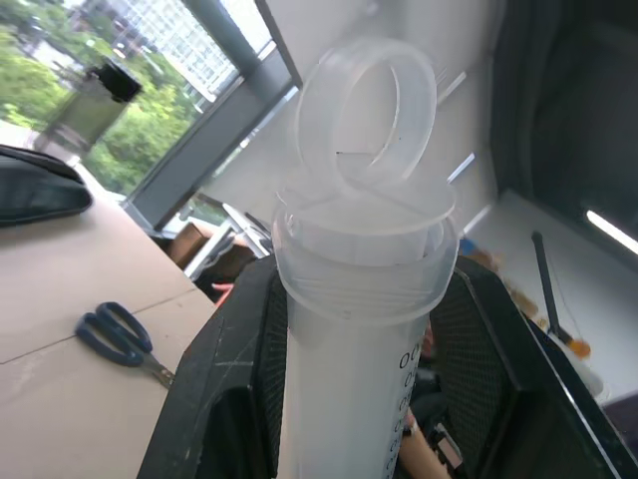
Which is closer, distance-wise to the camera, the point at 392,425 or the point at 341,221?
the point at 341,221

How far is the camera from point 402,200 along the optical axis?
72mm

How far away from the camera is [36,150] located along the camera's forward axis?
0.53 metres

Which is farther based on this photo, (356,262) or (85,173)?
(85,173)

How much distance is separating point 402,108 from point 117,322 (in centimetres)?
41.1

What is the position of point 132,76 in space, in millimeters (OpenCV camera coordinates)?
(-254, -228, 532)

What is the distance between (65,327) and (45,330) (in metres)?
0.02

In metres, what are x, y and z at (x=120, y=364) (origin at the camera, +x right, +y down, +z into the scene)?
(-0.191, 0.116, 0.379)

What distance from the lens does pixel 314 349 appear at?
90 millimetres

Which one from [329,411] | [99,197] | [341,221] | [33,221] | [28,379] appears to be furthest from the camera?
[99,197]

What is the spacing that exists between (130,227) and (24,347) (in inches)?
13.11

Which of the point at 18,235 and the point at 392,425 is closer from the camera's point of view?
the point at 392,425

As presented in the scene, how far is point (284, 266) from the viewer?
0.266 feet

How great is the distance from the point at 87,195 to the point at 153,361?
25.7 cm

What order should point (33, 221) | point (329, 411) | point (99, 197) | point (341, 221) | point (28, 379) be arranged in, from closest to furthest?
1. point (341, 221)
2. point (329, 411)
3. point (28, 379)
4. point (33, 221)
5. point (99, 197)

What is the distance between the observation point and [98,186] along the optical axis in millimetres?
623

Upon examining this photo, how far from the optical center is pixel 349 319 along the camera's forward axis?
3.08 inches

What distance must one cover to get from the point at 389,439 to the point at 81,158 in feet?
2.02

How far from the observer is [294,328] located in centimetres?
9.1

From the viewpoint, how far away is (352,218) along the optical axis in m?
0.07

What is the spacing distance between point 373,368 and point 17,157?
1.711ft

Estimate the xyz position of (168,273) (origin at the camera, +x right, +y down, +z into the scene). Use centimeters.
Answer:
(-23.2, 4.6, 61.2)

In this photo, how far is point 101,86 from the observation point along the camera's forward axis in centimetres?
51.5
